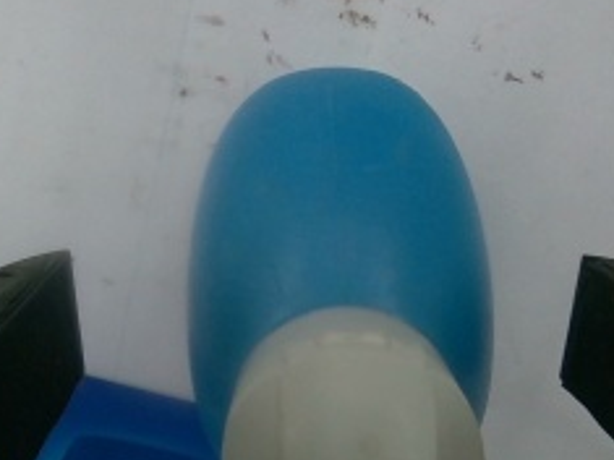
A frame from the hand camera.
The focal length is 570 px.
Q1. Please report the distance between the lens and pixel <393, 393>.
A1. Roughly 6.7 cm.

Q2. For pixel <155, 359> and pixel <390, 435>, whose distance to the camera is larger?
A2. Pixel <155, 359>.

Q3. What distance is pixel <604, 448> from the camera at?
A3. Roughly 28.6 cm.

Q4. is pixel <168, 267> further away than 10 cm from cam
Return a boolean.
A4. True

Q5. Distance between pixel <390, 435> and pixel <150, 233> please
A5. Roughly 21.0 cm.

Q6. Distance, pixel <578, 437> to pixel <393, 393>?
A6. Roughly 26.3 cm.

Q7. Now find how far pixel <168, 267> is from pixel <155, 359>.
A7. Roughly 4.8 cm.

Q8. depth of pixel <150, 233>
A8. Roughly 25.7 cm.

